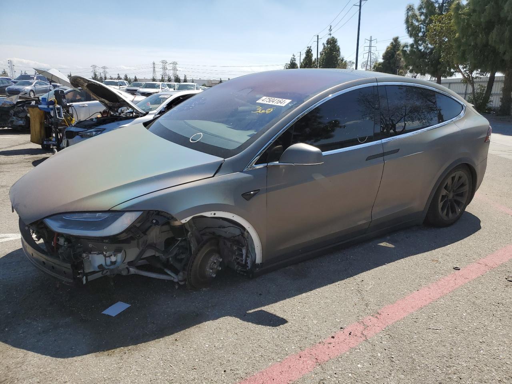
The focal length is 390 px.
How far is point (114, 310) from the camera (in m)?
2.84
